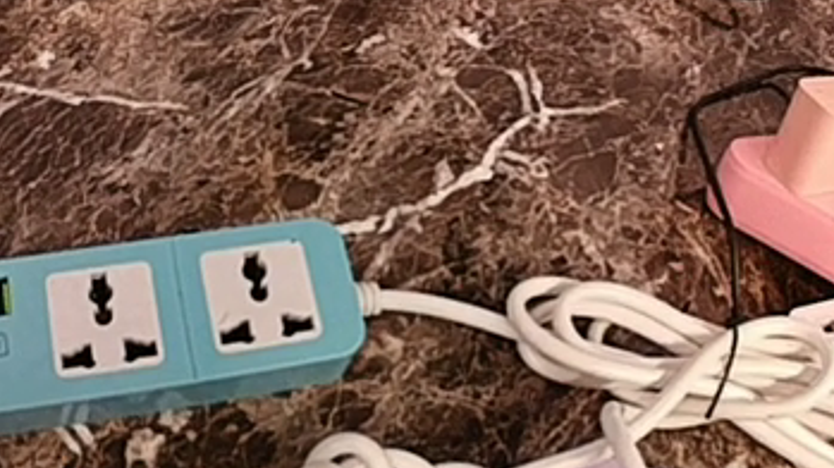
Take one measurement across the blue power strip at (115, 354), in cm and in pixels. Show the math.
Physical size ≈ 5.3 cm
Endpoints: (100, 246), (124, 414)
Apparent size = √((124 - 100)² + (414 - 246)²) = 170 px
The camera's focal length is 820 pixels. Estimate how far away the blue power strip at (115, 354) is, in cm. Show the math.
Distance = focal length × physical size / apparent size = 820 × 5.3 / 170 = 25.6 cm
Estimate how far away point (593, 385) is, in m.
0.29
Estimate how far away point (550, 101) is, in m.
0.36
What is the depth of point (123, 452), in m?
0.25
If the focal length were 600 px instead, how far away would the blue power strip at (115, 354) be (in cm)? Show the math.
Distance = focal length × physical size / apparent size = 600 × 5.3 / 170 = 18.7 cm
